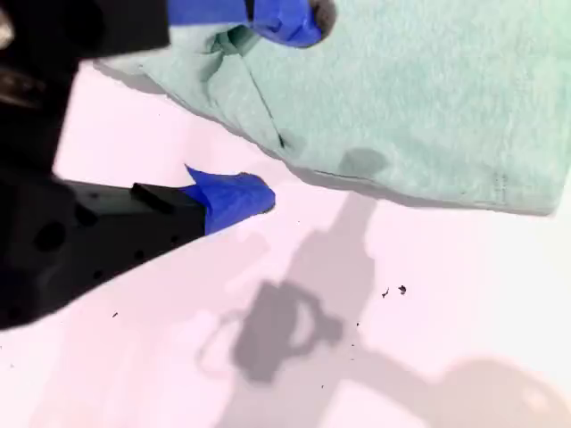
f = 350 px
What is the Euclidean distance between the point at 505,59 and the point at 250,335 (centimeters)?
14.0
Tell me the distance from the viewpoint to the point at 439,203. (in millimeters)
112
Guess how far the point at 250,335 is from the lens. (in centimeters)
15.8
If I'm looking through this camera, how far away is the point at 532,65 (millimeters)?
98
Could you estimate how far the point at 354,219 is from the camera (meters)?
0.130
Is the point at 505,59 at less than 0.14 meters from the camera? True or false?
true
